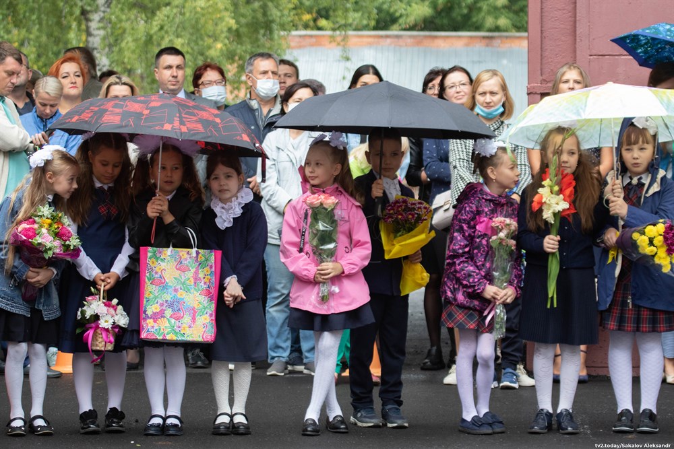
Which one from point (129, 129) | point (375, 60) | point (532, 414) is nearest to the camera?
point (129, 129)

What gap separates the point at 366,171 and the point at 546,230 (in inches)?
155

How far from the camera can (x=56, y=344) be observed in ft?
42.4

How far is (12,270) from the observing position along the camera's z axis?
12.6 m

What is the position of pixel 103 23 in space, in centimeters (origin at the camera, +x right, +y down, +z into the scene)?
(-353, -304, 3116)

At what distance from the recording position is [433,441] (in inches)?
503

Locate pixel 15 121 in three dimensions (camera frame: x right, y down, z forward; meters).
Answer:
(-2.55, -0.82, 16.34)

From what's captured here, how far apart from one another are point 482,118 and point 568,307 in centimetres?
357

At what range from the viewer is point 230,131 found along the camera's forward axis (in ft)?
40.1

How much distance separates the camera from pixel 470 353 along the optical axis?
43.8ft

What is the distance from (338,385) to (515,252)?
142 inches

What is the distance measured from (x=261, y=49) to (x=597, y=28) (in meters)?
19.2

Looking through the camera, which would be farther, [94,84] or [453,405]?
[94,84]

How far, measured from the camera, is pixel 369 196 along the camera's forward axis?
1360cm

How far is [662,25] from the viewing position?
15203 mm

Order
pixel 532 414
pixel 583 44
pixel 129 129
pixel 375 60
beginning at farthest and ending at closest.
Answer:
1. pixel 375 60
2. pixel 583 44
3. pixel 532 414
4. pixel 129 129

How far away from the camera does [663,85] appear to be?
15367mm

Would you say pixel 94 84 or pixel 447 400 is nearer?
pixel 447 400

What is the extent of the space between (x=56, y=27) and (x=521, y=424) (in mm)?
18816

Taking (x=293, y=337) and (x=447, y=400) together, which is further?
(x=293, y=337)

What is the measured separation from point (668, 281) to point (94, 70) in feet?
27.8

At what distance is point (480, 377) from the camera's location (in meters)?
13.2

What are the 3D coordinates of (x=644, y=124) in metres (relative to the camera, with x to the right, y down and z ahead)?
(2.01, -0.66, 13.47)
